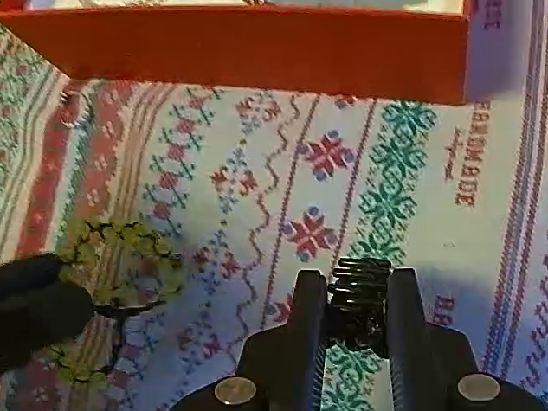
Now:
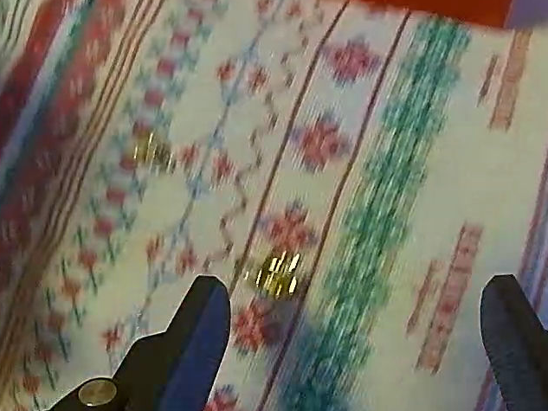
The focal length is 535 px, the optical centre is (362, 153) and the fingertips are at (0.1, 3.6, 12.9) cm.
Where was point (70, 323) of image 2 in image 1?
[124, 406]
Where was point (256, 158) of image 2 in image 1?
[257, 254]
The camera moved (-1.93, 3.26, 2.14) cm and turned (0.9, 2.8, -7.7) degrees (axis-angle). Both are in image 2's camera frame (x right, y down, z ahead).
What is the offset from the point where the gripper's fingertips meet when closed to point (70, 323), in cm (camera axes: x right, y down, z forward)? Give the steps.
Match in image 1: (124, 406)
Lens distortion: too large to triangulate
Depth by eye ~ 15.4 cm
Right of the camera ~ -9.8 cm
Down from the camera ~ 5.7 cm
From the fingertips = (right, down, depth) - fingertips = (-9.8, 5.7, 15.4) - (0.1, 3.6, 12.9) = (-9.9, 2.1, 2.5) cm
Would the fingertips close on that exact spot? no
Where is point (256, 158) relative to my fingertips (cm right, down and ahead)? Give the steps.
Match in image 1: (257, 254)
Lens distortion: small
With the camera's turn undone = (257, 254) rotated by (-0.9, -2.8, 7.7) degrees = (216, 247)
Parallax in y = 247 - 158 = 89 px
Pixels from centre = 247 - 153 = 94 px
Depth = (focal length * move down - pixels from centre * move ahead) / parallax = (535 * 3.26 - 94 * 2.14) / 89 = (1744.1 - 201.16) / 89 = 1542.94 / 89 = 17.3 cm
Right of the camera = (x - centre x) * depth / focal length = (256 - 362) * 17.3 / 535 = -3.4 cm
Down from the camera = (y - centre y) * depth / focal length = (158 - 153) * 17.3 / 535 = 0.2 cm
From the fingertips = (right, down, depth) - fingertips = (-3.4, 0.2, 17.3) - (0.1, 3.6, 12.9) = (-3.5, -3.4, 4.4) cm
Would the fingertips close on that exact spot? no
